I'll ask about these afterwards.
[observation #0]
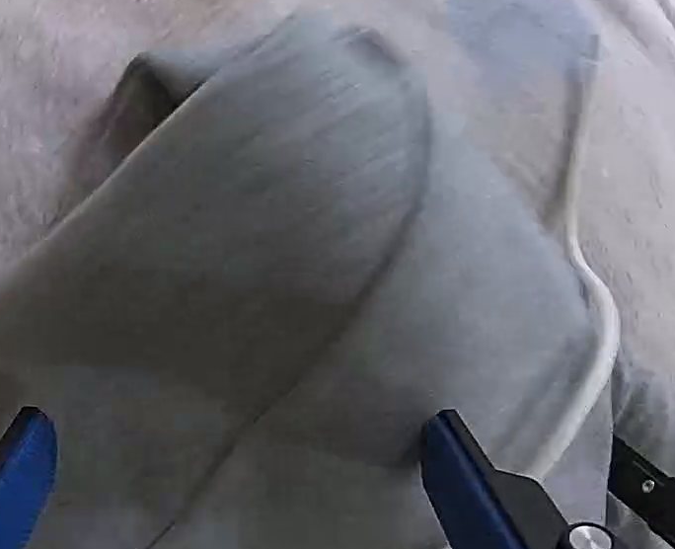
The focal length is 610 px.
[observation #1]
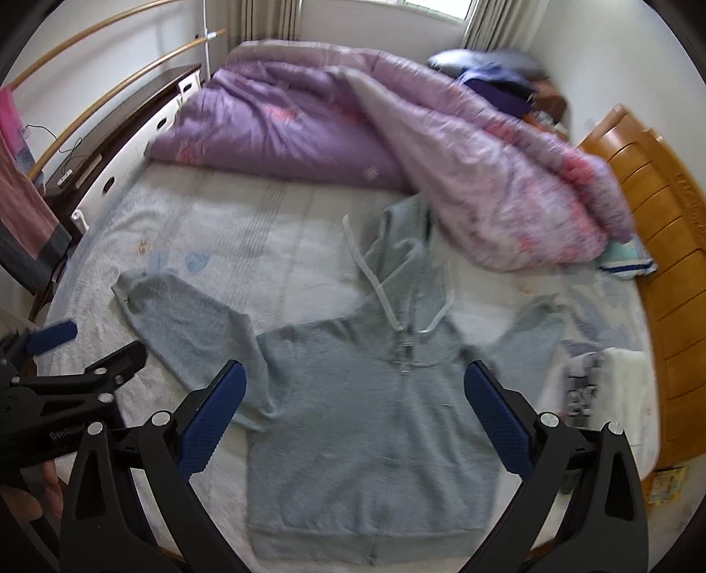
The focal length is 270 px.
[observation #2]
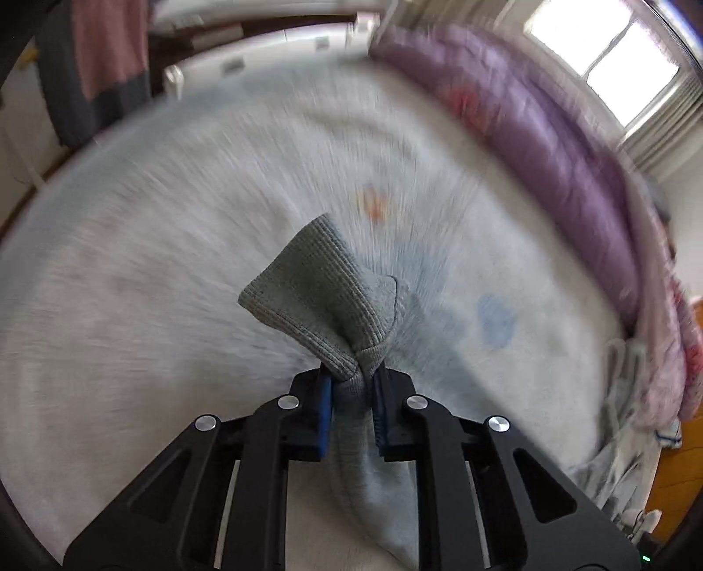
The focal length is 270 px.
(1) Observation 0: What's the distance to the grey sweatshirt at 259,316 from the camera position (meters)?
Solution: 0.128 m
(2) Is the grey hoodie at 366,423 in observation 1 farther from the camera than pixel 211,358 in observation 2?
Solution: Yes
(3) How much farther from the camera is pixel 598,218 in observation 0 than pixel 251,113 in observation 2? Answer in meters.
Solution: 0.060 m
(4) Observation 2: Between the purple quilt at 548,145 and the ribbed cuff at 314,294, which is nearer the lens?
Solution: The ribbed cuff
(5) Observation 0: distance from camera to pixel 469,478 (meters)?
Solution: 0.108 m
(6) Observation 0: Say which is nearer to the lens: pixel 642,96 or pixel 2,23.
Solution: Pixel 2,23
